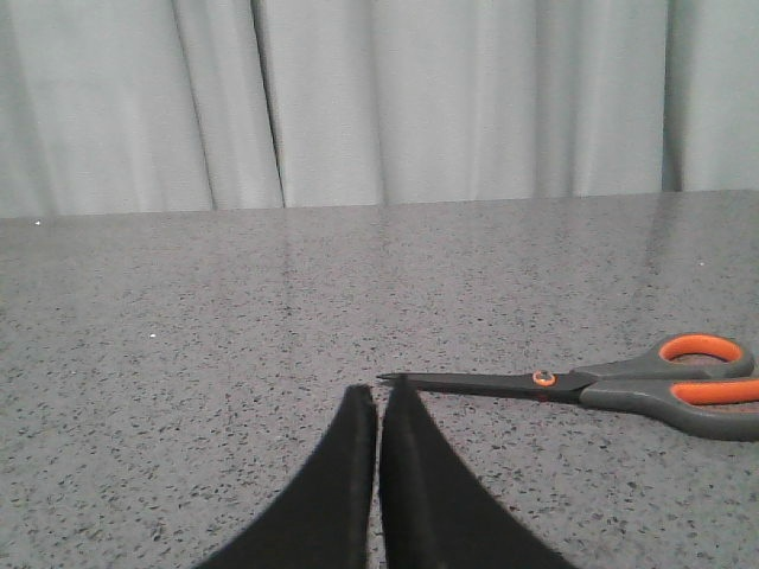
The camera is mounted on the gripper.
Prompt: What's the approach distance from the fingertips to the scissors? Round it.
Response: 13 cm.

Prompt: Where does the scissors sit laterally compared with the fingertips? Round it.
Response: 13 cm right.

